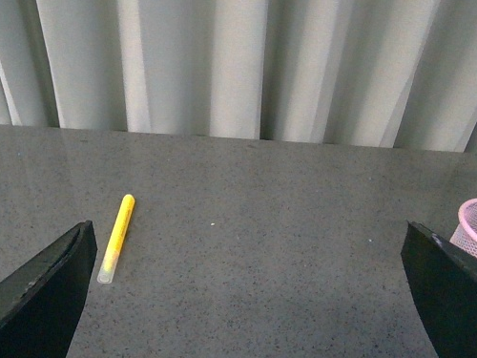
Query: Which way to the yellow marker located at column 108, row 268 from the tool tip, left or right?
Result: left
Query: How deep is the yellow marker relative to the fingertips, in the gripper's pointing direction (millimeters)? Roughly is fine. Leave out the unit.
Result: 212
